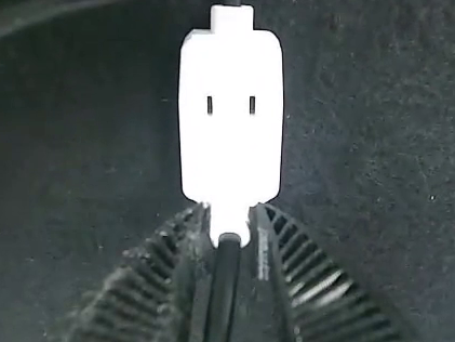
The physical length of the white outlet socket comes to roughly 62 mm.
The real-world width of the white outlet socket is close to 29 mm.
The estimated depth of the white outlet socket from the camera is 134 mm.
